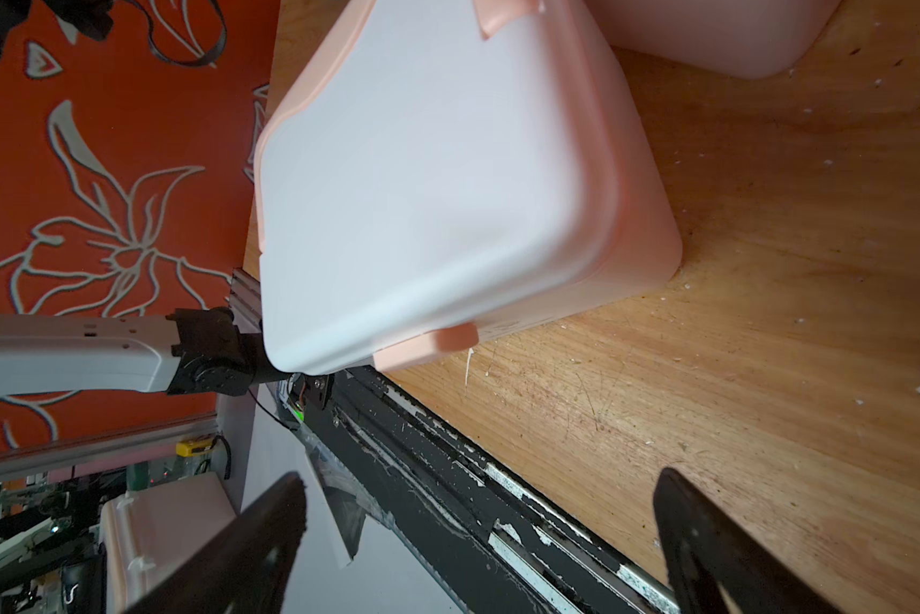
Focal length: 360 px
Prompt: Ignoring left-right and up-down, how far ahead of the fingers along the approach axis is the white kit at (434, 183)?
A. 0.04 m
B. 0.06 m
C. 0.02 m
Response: B.

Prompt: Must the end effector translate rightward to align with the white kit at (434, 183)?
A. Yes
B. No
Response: B.

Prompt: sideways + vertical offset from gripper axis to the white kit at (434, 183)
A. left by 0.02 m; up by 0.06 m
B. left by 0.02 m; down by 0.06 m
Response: A.

